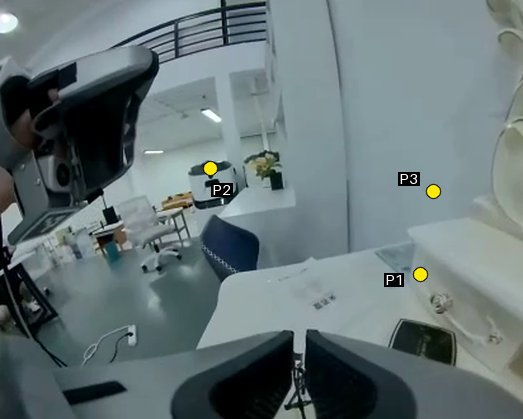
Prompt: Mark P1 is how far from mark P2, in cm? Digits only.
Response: 222.5

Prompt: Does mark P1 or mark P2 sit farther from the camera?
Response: mark P2

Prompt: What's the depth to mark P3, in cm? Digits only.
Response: 29.6

